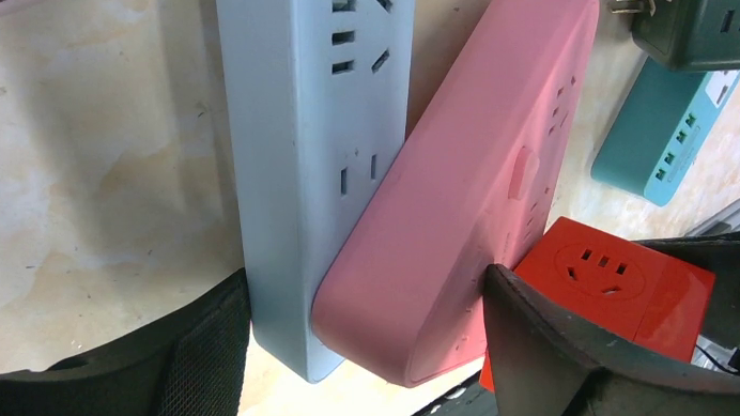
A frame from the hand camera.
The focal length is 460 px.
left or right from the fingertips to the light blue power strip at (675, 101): right
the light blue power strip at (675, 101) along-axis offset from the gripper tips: 0.118 meters
